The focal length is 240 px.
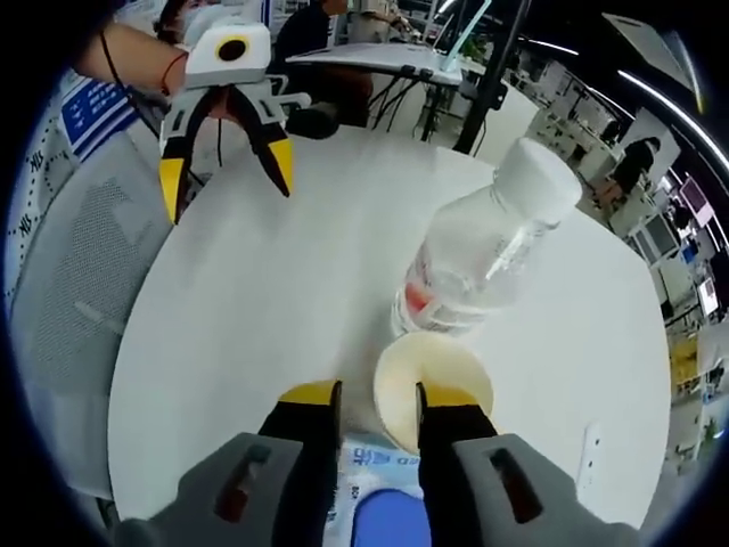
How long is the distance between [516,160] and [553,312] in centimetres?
27.1

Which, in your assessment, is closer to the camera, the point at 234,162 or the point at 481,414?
the point at 481,414

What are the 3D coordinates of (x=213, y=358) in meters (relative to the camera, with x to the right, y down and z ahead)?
(-0.144, 0.072, 0.168)

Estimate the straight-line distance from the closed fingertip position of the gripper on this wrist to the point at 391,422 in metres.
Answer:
0.031

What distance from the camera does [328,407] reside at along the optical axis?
0.082m

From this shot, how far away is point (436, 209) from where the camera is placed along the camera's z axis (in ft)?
0.964

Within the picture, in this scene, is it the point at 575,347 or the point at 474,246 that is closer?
the point at 474,246

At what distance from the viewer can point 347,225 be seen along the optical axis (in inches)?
10.18

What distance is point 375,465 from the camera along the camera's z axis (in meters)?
0.140

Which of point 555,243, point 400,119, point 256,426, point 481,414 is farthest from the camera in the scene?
point 400,119

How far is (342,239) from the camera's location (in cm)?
24.8

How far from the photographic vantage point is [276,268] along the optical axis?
0.220 meters

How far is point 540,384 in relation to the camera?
0.198 m

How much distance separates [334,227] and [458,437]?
229mm

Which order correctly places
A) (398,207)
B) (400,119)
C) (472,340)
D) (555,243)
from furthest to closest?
(400,119), (555,243), (398,207), (472,340)

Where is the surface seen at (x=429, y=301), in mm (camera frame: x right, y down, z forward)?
(28, 13, 121)

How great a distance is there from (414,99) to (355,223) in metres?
1.487

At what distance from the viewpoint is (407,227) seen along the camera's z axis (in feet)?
0.886

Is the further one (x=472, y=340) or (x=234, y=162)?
(x=234, y=162)

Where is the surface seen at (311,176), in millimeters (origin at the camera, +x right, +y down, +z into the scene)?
(-86, -134, 291)

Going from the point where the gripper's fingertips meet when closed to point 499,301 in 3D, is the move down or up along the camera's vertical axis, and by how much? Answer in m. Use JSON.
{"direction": "up", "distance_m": 0.044}

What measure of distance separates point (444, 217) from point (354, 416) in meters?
0.160

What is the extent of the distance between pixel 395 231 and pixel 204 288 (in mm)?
215

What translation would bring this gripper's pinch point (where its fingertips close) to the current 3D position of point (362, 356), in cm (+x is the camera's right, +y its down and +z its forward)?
(-2.2, 1.1, 6.6)

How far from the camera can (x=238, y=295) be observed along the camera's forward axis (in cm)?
20.0

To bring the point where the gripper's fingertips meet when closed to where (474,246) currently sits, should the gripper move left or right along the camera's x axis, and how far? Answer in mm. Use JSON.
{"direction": "right", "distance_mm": 28}
